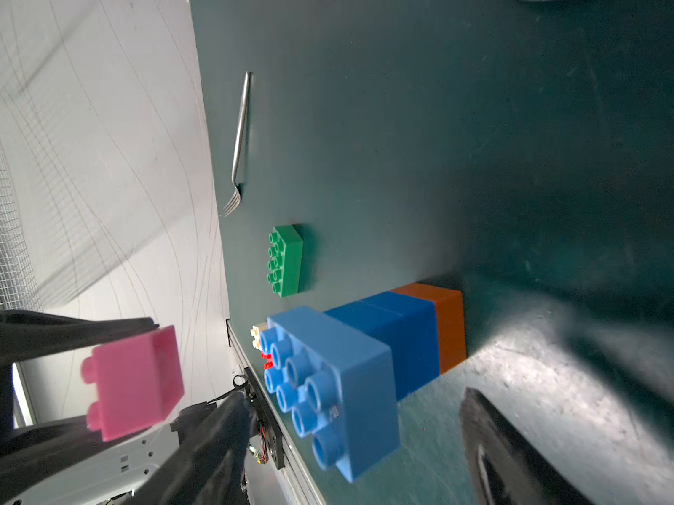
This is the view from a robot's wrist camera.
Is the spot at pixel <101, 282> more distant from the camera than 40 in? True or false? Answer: False.
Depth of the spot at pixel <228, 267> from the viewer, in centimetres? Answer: 65.9 cm.
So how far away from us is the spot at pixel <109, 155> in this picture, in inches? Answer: 25.0 in.
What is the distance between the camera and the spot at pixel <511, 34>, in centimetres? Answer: 10.2 cm.
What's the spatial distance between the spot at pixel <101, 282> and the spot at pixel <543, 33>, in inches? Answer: 34.4 in.
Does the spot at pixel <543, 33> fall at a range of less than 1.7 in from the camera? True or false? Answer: False.
